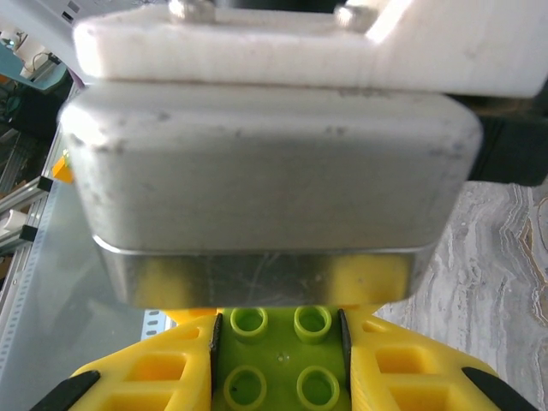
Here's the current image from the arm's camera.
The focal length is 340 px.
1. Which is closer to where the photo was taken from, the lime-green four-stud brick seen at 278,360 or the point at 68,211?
lime-green four-stud brick seen at 278,360
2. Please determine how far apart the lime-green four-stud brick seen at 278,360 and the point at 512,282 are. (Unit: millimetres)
207
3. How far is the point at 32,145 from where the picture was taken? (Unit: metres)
2.940
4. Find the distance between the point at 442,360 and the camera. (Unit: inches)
2.5
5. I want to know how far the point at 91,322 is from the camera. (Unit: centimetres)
45.7
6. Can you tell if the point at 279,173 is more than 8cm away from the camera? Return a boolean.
false
